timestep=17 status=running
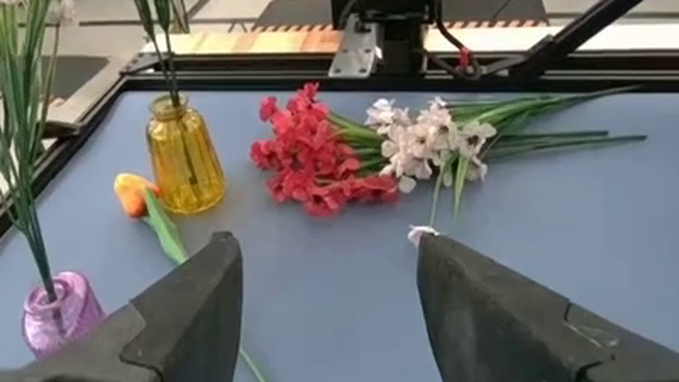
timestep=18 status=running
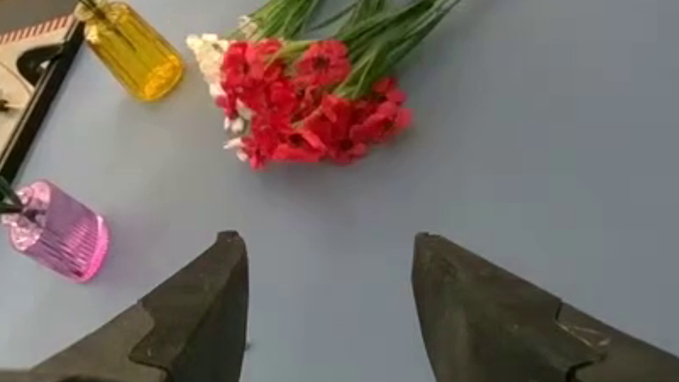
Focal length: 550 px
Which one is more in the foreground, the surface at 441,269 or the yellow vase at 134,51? Going with the surface at 441,269.
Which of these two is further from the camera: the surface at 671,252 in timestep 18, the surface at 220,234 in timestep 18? Probably the surface at 220,234 in timestep 18.
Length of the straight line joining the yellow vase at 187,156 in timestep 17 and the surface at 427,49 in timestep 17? Around 351 mm.
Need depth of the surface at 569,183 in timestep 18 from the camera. Roughly 331 mm from the viewpoint.
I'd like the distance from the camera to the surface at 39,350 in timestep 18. The depth is 431 mm.
